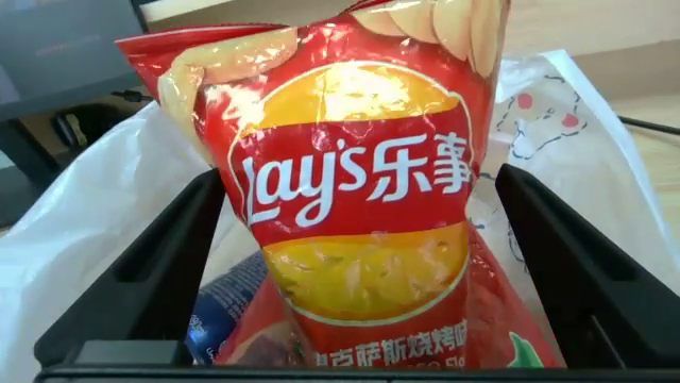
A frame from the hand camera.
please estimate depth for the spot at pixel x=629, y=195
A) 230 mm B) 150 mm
B
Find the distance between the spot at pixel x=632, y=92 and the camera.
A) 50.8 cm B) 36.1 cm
B
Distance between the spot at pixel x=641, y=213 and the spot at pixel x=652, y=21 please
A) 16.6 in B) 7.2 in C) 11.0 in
A
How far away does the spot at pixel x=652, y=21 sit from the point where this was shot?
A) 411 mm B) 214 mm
A
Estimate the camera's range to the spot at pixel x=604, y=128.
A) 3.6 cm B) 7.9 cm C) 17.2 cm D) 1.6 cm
C
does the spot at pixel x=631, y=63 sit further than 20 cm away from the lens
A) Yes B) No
A
